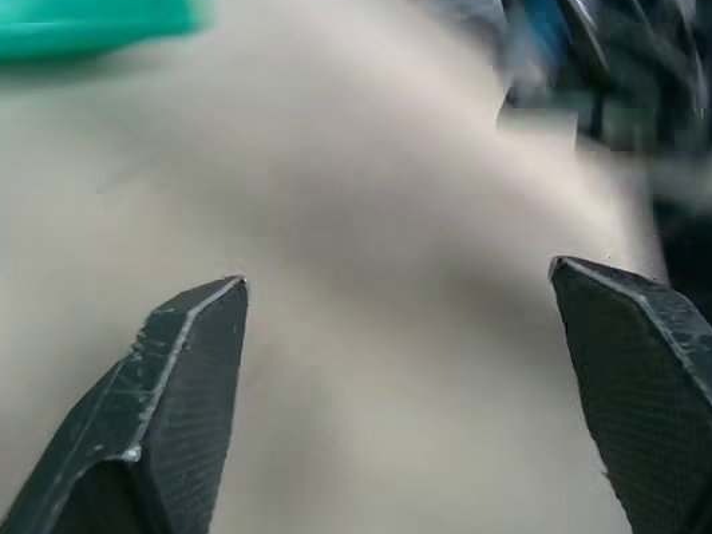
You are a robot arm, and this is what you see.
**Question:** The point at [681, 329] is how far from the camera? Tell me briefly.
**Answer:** About 0.068 m.

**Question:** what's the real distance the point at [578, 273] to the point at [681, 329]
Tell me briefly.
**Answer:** Approximately 0.025 m.

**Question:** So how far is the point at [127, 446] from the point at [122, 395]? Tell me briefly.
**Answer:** I get 0.007 m.

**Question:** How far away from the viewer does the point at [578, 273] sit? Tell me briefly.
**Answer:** The depth is 0.091 m.

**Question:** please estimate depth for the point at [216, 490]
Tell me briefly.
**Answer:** It's 0.078 m away.

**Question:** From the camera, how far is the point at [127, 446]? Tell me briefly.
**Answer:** I'd estimate 0.057 m.

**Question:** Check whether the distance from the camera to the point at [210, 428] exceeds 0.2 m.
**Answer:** no

